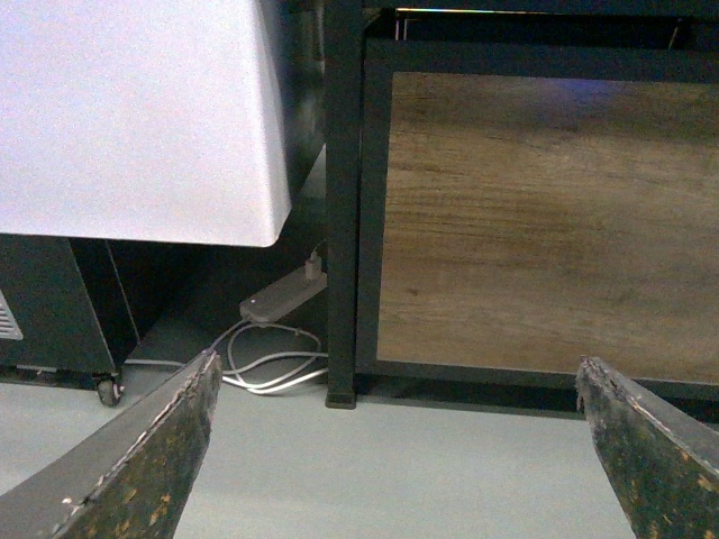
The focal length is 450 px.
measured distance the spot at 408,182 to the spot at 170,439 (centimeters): 46.5
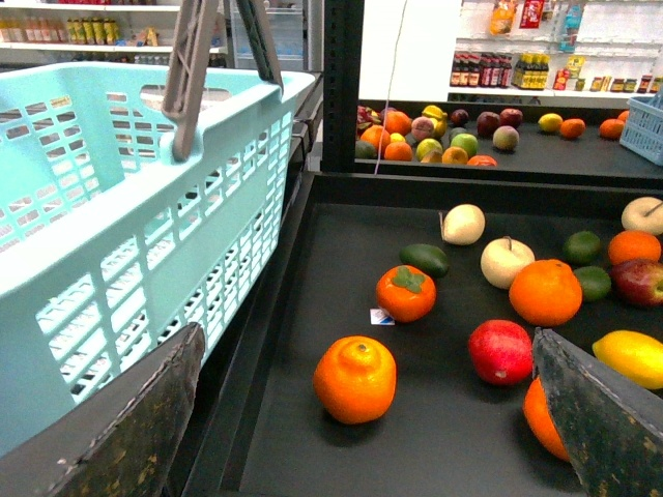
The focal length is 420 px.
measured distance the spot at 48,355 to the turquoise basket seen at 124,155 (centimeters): 33.8
